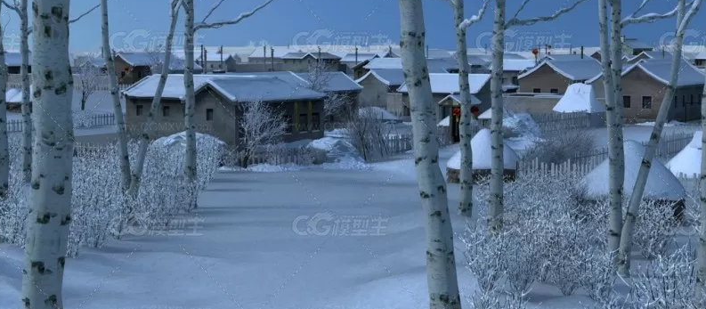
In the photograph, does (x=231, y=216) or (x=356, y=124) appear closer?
(x=231, y=216)

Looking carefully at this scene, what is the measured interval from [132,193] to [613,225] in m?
8.64

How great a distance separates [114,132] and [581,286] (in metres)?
33.8

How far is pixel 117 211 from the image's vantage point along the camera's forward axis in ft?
46.2

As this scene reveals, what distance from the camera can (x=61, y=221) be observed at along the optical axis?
544cm

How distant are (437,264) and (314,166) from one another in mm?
20582

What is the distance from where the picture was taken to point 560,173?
18.3 m

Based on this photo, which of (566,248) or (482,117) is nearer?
(566,248)

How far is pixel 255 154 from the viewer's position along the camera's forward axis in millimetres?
28016

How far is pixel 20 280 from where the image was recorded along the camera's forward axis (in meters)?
10.1

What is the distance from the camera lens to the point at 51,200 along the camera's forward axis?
17.6 feet

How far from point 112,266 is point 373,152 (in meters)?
19.9

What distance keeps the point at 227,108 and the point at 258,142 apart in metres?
2.44

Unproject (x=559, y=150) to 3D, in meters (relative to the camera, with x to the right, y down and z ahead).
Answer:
(6.37, -0.14, 25.75)

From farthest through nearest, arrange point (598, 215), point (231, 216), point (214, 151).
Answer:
point (214, 151)
point (231, 216)
point (598, 215)

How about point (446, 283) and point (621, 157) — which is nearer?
point (446, 283)

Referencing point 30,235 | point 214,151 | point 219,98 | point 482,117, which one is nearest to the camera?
point 30,235

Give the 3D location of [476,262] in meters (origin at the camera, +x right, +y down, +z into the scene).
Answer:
(1.34, 1.17, 9.05)

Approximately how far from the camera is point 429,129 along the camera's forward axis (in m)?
6.48

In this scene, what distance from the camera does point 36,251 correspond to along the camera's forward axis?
539cm

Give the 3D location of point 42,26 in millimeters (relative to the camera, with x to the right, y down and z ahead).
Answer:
(-2027, -836, 5317)

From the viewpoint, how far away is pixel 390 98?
5240 centimetres

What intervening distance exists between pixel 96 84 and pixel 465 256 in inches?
2304
